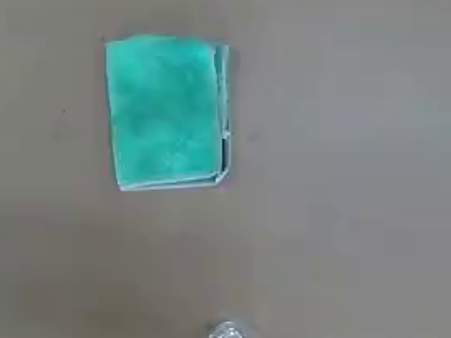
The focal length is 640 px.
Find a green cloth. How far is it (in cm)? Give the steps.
Pixel: (169, 95)
Edges: (167, 36), (167, 186)
Apparent span = 186 − 36 = 150 px
True span ≈ 14.6 cm
Depth = focal length × true span ÷ apparent span = 640 × 14.6 ÷ 150 = 62.3 cm
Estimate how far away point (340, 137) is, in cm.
63.2
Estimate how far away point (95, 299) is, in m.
0.649
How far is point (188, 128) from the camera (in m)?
0.623
